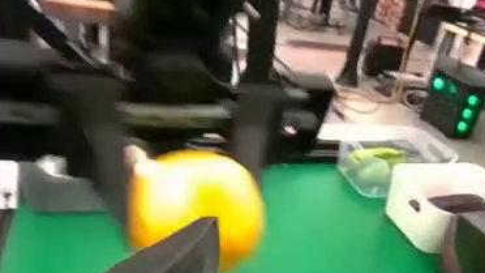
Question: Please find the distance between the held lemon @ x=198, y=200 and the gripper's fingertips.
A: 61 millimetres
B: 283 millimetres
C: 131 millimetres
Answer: A

